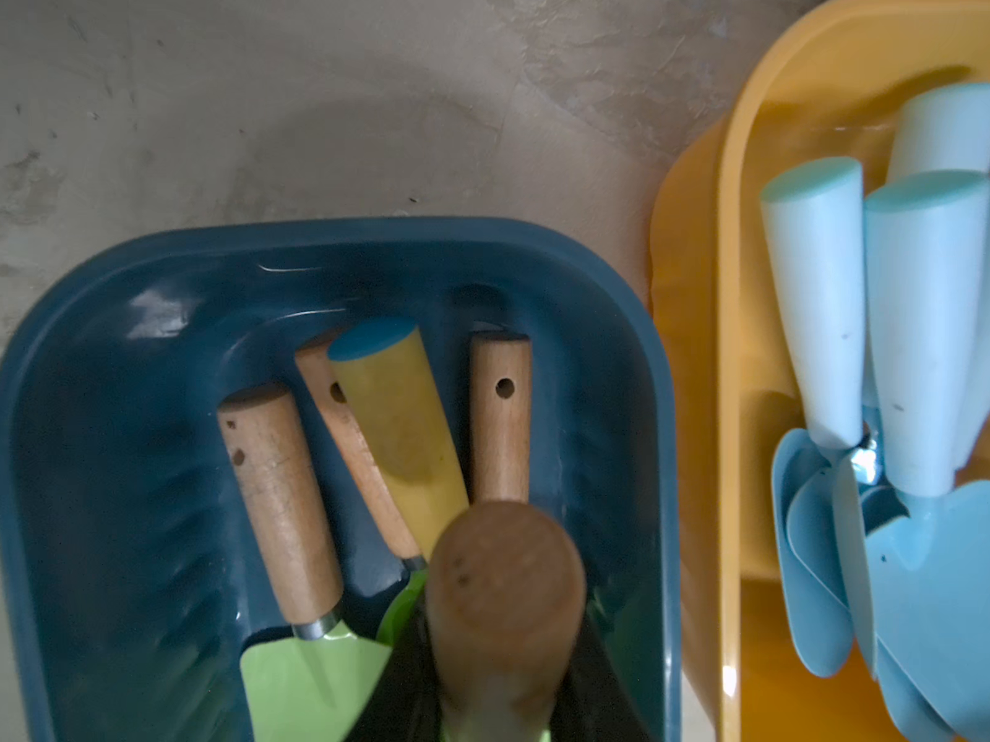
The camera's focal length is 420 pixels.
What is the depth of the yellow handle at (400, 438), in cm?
11.6
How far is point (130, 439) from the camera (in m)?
0.12
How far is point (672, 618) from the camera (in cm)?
11.4
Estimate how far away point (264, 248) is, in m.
0.10
